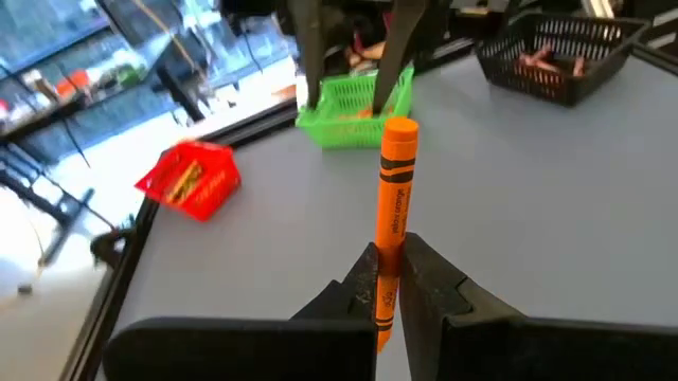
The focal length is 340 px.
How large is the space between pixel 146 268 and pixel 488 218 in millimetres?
450

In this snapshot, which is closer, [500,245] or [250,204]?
[500,245]

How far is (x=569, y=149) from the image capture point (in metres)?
0.362

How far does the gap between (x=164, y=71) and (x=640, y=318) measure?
2.262 m

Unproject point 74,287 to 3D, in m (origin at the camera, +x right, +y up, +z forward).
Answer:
(-1.539, -0.539, 1.950)

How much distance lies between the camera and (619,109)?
375 mm

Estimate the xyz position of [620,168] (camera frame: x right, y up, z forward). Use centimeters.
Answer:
(26.8, 2.4, 32.6)

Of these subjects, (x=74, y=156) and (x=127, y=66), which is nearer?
(x=127, y=66)

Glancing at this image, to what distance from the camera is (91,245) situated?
20.22 inches

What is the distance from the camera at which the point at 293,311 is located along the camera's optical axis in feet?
1.137

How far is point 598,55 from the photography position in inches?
16.53

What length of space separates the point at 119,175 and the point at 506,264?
10.370 ft

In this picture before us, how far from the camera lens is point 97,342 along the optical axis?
0.403 m

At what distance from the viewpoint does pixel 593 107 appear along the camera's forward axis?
39.0cm

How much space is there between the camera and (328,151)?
1.685 ft

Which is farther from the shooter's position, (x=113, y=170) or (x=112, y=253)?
(x=113, y=170)

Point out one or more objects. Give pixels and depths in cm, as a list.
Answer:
- orange crayon [394, 201]: 8.5 cm

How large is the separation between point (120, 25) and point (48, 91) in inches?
42.93
